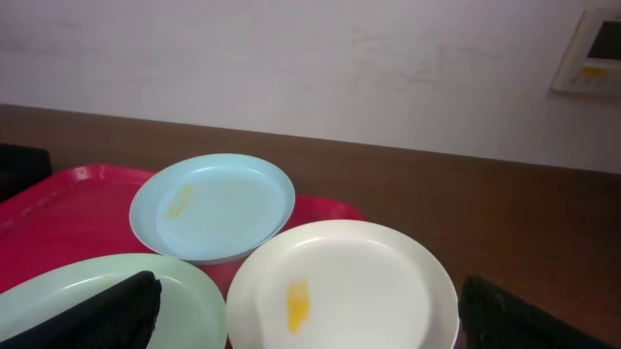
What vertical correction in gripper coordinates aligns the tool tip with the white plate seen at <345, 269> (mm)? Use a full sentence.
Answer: The up/down move of the end effector in its own frame that lines it up with the white plate seen at <345, 269> is 138 millimeters down.
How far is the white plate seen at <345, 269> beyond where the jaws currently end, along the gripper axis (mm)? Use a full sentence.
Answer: Along the gripper's pointing direction, the white plate seen at <345, 269> lies ahead of the fingertips by 164 millimeters.
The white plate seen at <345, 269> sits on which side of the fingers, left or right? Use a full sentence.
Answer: To reach the white plate seen at <345, 269>, the hand has to go right.
